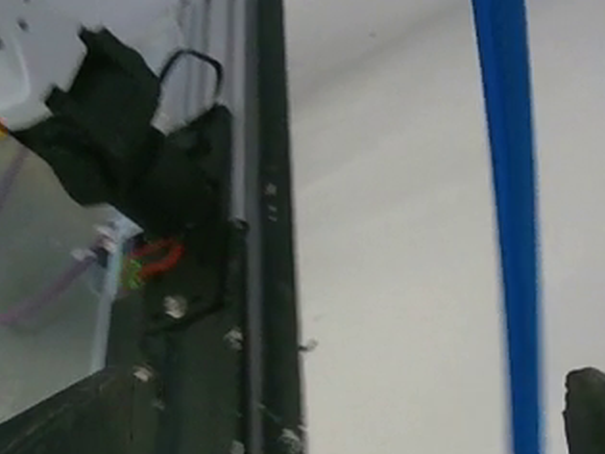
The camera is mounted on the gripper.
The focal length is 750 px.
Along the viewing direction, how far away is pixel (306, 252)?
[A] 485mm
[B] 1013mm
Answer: A
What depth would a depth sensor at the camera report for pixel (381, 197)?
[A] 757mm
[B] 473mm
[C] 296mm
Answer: B
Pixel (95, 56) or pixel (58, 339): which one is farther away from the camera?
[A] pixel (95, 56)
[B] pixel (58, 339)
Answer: B
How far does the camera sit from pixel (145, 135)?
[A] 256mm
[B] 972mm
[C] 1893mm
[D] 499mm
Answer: D
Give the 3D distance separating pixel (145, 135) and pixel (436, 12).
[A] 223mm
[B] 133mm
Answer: A
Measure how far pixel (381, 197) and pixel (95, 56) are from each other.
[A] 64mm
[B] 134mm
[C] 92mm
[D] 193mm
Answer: D
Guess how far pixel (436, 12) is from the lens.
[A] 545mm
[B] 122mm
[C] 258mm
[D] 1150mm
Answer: A
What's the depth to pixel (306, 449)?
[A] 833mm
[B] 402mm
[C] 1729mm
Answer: B
